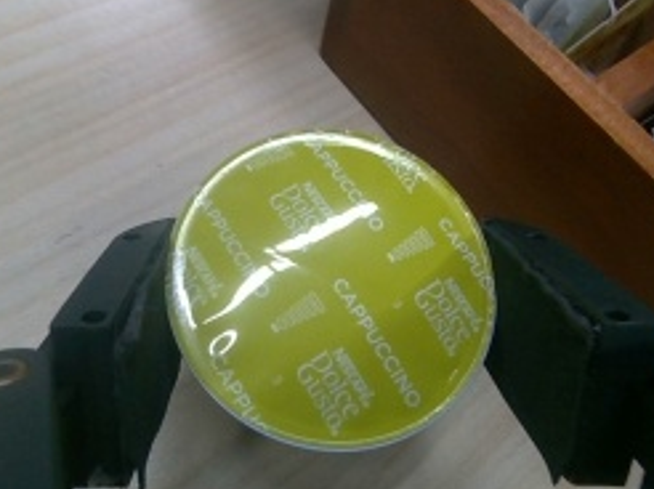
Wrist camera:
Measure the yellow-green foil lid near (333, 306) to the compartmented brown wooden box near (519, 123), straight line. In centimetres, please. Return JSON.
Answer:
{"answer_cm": 6.2}
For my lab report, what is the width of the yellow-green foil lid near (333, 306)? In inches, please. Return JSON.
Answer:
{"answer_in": 1.9}
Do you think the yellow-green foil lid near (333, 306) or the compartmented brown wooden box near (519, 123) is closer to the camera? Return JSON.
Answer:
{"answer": "yellow-green foil lid"}
